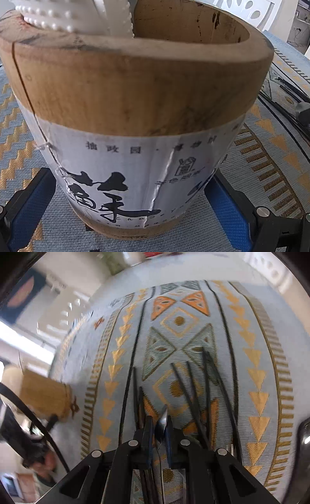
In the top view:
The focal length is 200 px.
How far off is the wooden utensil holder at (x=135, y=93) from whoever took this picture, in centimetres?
3.6 cm
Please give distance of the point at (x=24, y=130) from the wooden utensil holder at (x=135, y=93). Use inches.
6.5 in
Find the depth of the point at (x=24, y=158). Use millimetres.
136 mm
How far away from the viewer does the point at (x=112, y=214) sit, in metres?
0.076 m
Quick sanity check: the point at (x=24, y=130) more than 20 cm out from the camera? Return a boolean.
false
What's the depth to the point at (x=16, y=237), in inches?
2.1 in
